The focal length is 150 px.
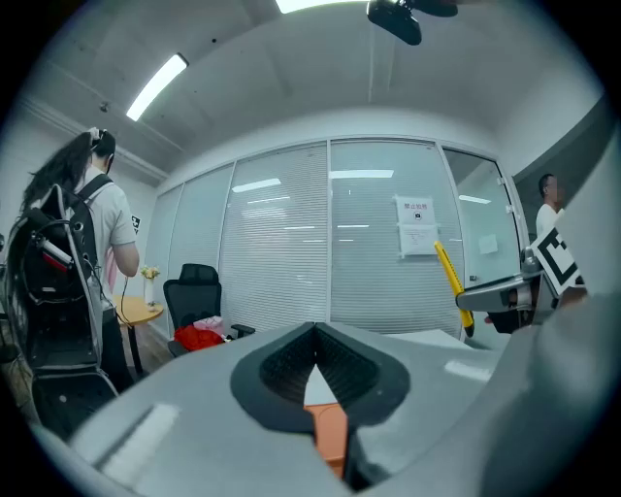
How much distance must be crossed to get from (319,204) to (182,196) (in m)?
2.00

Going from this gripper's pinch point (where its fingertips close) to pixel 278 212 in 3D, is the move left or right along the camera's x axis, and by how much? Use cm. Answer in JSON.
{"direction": "left", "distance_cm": 28.9}

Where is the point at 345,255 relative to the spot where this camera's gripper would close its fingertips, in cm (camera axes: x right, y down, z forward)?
(23.6, -1.4, 93.4)

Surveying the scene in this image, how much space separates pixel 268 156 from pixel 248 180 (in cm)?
31.8

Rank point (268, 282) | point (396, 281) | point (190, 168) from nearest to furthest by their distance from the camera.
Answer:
point (396, 281)
point (268, 282)
point (190, 168)

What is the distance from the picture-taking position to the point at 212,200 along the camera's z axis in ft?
4.68

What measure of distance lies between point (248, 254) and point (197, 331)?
2.393 feet

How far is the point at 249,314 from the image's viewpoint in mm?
1131

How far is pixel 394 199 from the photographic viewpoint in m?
1.01

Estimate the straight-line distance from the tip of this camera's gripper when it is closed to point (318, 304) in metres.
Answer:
0.98

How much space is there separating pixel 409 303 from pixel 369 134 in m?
1.49

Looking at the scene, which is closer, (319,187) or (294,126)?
(319,187)

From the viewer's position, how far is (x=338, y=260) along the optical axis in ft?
3.44

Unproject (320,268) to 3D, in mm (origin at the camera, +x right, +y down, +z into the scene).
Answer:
(62, 132, 1060)

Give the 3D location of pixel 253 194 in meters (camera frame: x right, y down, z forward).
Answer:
(-0.557, -0.533, 1.295)

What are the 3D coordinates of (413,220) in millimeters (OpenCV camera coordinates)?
(754, -220, 952)

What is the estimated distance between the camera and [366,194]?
106.7cm

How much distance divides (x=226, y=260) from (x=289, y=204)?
0.78 metres

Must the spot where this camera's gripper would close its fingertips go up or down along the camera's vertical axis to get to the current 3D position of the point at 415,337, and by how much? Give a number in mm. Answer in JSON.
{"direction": "down", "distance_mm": 430}

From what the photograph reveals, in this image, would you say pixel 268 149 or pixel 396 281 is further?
pixel 268 149

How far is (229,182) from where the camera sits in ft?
4.54

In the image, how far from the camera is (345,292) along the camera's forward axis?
1008 mm

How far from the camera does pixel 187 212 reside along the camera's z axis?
60.04 inches

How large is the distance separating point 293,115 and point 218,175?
1130mm

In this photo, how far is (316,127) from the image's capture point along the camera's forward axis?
124.9cm

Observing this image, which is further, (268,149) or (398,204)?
(268,149)

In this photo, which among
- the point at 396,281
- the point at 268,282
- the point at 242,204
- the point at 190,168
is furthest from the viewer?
the point at 190,168
